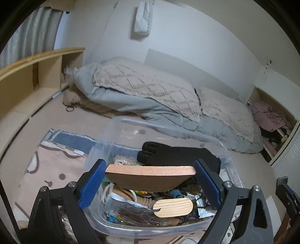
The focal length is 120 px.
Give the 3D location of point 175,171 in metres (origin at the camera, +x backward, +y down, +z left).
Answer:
(-0.100, 0.039, -0.024)

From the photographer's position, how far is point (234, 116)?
0.766 meters

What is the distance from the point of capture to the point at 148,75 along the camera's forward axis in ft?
2.158

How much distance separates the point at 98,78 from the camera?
0.541 m

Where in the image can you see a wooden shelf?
(33, 75)

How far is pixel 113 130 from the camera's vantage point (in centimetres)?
26.8

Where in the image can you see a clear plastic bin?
[120, 228]

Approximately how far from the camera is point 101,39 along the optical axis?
69.6 centimetres

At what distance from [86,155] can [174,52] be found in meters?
0.991

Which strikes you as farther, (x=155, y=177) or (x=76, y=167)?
(x=76, y=167)

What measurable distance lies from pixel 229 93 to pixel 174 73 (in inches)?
28.23

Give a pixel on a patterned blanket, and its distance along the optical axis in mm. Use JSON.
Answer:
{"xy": [56, 161], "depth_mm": 292}

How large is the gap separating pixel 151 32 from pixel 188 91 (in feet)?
1.938

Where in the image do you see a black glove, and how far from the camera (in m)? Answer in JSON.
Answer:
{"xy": [174, 154], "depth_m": 0.290}

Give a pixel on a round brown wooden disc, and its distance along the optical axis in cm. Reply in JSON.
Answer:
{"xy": [150, 177], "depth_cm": 10.2}

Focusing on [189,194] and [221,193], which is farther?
[189,194]

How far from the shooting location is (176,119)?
25.41 inches

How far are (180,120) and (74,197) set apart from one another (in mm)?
647

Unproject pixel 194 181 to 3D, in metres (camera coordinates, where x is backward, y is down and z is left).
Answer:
(-0.255, 0.134, -0.117)

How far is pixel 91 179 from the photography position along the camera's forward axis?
7.9 centimetres

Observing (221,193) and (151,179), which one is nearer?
(221,193)

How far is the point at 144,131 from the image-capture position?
1.041ft
